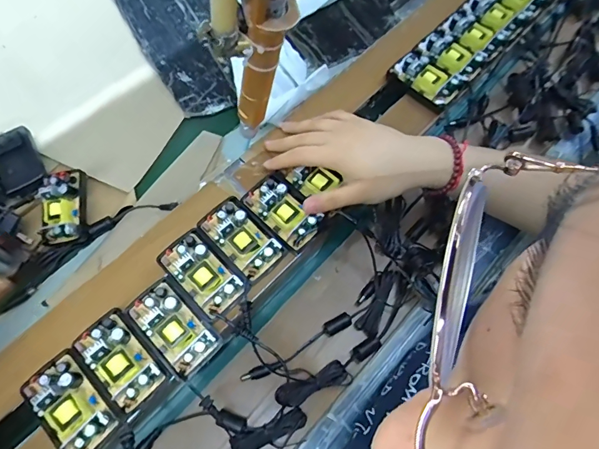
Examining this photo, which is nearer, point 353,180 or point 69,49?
point 353,180

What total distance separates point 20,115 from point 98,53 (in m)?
0.133

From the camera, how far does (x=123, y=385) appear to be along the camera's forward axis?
0.325 m

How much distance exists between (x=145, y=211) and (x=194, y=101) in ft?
0.544

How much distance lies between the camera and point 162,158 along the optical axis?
49.2 cm

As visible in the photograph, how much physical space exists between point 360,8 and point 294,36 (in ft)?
0.381

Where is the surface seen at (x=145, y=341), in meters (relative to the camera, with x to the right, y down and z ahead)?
(-0.132, 0.100, 0.345)

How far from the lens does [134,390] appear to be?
1.070 feet

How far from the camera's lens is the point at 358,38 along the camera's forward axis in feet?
1.858

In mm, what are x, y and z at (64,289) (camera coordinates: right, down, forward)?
(-246, 68, 414)

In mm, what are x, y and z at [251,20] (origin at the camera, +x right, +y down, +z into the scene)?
(-30, -128, 248)

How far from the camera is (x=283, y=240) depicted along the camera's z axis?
392 millimetres

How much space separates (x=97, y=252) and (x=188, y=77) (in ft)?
0.841

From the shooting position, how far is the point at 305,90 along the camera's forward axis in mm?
457

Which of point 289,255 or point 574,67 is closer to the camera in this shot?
point 289,255

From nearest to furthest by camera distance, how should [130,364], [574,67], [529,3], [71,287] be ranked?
[130,364] → [71,287] → [529,3] → [574,67]

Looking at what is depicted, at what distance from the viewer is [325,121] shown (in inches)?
16.39

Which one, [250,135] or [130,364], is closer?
[130,364]

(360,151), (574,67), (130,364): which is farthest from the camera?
(574,67)

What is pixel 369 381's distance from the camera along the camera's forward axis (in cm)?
38.8

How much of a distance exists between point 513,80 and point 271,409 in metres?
0.495

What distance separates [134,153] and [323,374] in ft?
1.122

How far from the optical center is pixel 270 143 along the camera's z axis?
433 mm
